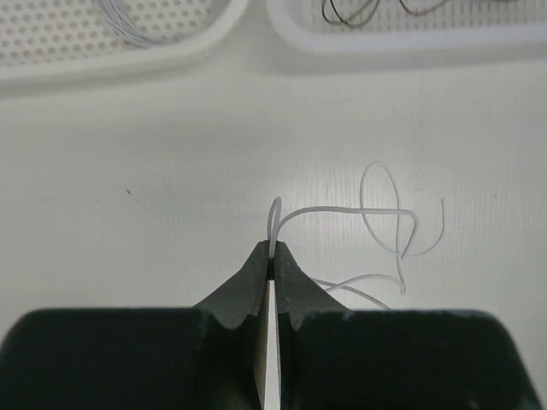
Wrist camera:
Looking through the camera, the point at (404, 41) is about 9.1 inches away.
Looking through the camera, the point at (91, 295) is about 13.7 inches away.
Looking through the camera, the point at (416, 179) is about 13.5 inches away.
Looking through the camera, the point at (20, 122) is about 13.1 inches away.
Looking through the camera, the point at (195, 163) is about 13.4 inches away.
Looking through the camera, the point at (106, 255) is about 13.6 inches away.
